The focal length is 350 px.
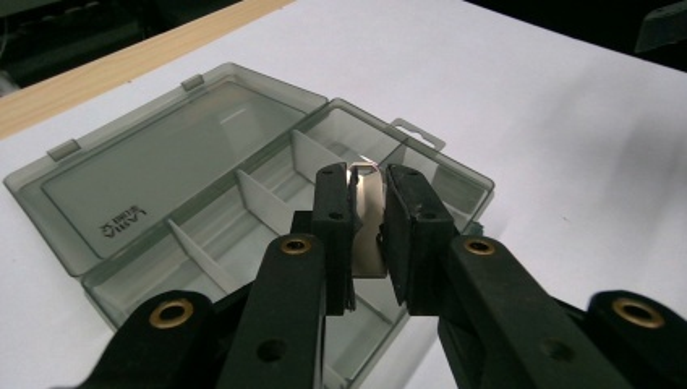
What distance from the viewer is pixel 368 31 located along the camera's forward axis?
40.8cm

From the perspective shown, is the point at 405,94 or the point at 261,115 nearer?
the point at 261,115

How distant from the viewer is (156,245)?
201 mm

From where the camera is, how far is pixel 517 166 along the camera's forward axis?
285mm

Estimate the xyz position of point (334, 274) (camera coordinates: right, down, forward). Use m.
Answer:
(-0.002, 0.018, 0.079)

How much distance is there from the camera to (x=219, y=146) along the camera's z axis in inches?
10.94

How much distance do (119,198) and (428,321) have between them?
0.219 metres

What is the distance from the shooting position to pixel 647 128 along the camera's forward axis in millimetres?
323

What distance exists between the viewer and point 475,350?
6.4cm

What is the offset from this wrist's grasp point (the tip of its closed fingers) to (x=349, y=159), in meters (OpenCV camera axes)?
(-0.006, -0.030, 0.166)

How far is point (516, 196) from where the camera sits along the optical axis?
0.265 m

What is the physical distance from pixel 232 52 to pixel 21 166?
8.15 inches

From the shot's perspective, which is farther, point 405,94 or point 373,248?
point 405,94

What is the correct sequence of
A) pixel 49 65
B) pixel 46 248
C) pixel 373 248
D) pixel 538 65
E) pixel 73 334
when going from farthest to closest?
pixel 49 65, pixel 538 65, pixel 46 248, pixel 73 334, pixel 373 248

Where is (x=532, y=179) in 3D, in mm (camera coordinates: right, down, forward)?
(149, -12, 276)

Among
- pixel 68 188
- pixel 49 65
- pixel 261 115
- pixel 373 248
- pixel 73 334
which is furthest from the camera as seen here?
pixel 49 65

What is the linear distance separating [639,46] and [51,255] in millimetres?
405

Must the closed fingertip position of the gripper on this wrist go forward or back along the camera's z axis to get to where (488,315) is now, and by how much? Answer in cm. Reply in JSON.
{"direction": "back", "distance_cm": 5.6}

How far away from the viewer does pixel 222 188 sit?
0.217 metres

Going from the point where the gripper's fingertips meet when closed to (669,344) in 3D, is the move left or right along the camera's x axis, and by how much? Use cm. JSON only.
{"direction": "right", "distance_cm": 4.0}

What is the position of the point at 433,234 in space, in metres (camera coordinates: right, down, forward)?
(0.020, 0.009, 0.077)

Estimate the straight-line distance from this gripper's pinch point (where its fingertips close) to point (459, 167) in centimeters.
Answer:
13.2

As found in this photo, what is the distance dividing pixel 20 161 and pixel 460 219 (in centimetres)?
32.8

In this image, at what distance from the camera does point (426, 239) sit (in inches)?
3.04

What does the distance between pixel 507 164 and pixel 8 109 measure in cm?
44.0

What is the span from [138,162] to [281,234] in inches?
5.03
